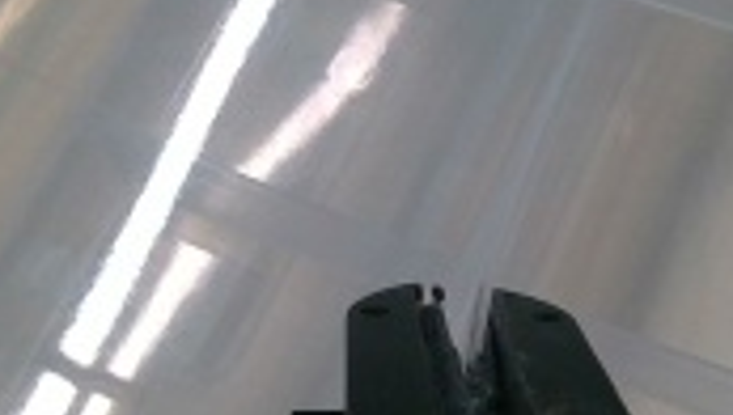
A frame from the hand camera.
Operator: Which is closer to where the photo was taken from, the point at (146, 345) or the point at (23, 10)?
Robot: The point at (146, 345).
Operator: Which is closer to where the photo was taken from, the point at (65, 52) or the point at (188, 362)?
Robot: The point at (188, 362).
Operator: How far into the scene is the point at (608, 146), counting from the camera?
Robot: ~12.3 in.
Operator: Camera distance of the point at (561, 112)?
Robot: ~12.6 in.
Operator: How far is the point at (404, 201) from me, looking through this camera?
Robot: ~12.2 in.
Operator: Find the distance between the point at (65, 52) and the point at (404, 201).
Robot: ~5.6 in.
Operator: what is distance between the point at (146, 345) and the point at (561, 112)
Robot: ~6.3 in.
